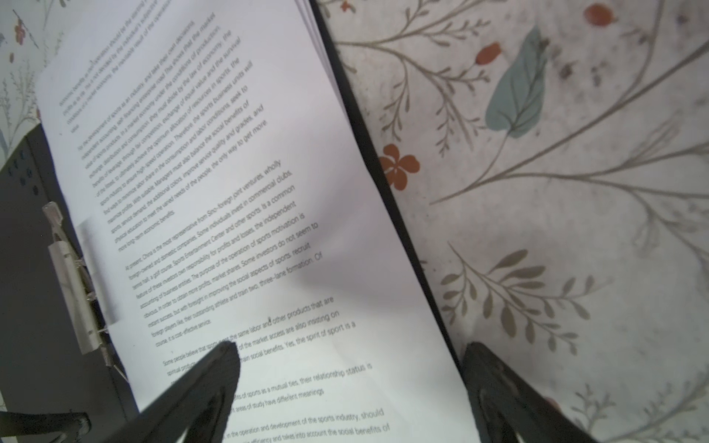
To face the paper at column 237, row 234 head-on, the hand should translate 5.9cm to the left and 2.0cm up.
In the pointing direction, the distance still to close between the jaws and the paper at column 237, row 234 is 5.2cm.
